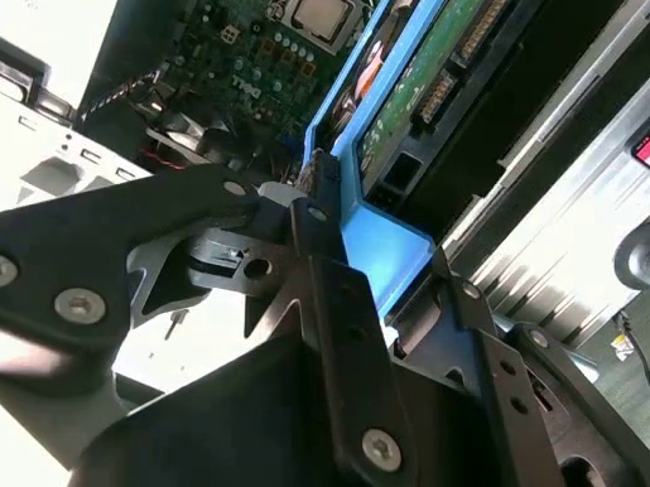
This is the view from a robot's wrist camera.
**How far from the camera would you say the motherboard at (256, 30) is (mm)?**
Depth: 396 mm.

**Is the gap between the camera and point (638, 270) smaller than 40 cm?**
No.

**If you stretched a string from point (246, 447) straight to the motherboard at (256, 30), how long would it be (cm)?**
The distance is about 38.8 cm.

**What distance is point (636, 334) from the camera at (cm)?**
Close to 158.8 cm.

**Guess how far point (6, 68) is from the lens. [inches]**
10.8 in.

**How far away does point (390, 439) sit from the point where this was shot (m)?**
I'd say 0.067 m.

